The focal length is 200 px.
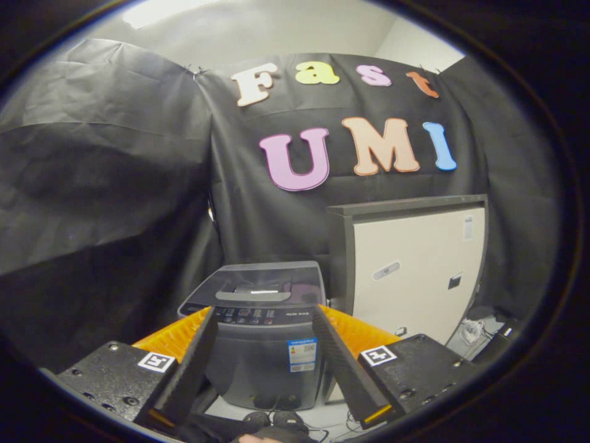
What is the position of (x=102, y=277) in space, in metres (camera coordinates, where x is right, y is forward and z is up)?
(-0.310, 0.203, -0.105)

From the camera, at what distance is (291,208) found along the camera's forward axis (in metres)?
0.324

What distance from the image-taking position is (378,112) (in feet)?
0.874

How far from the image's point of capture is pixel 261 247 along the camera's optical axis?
332 millimetres

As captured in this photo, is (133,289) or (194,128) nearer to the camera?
(133,289)

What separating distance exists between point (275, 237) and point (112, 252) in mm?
290

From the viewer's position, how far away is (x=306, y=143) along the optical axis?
30.4cm

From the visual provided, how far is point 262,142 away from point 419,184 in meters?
0.269

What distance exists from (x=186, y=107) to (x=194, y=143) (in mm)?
97

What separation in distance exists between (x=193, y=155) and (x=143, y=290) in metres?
0.298

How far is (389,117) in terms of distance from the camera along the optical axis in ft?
0.872

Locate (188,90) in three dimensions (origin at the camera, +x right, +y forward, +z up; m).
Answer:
(-0.196, 0.278, 0.308)

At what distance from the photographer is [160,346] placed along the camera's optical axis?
0.063 metres

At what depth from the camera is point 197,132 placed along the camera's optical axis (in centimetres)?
30.5

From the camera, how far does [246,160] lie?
0.320 meters
